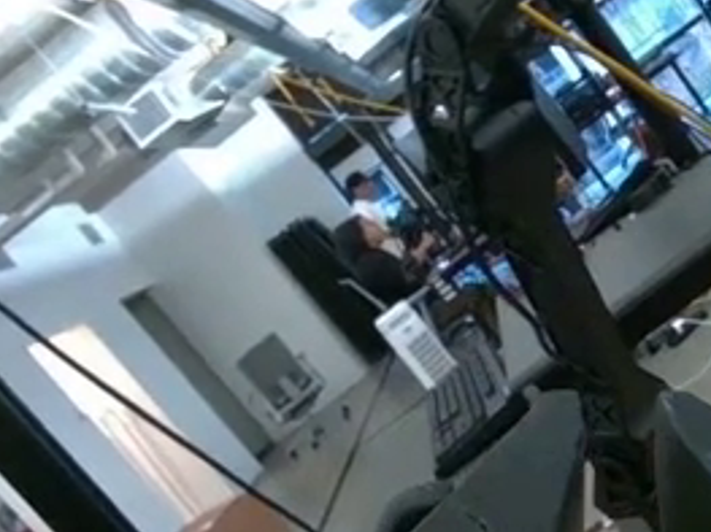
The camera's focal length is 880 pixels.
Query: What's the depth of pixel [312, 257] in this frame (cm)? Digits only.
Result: 522.0
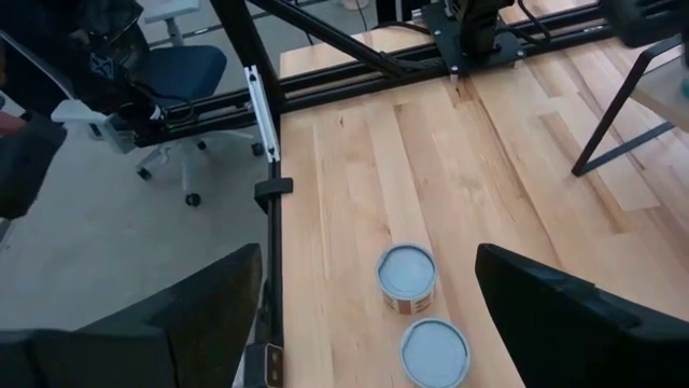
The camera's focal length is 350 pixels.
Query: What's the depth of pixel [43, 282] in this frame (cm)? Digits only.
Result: 160.4
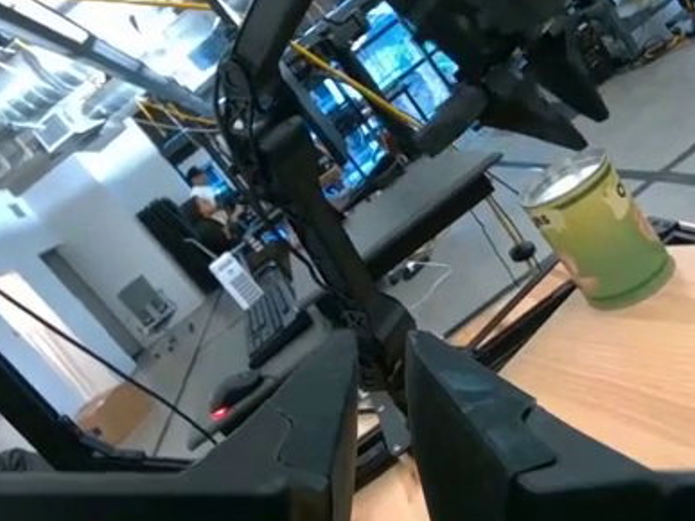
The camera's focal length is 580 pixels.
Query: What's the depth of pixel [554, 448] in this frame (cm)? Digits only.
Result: 6.4
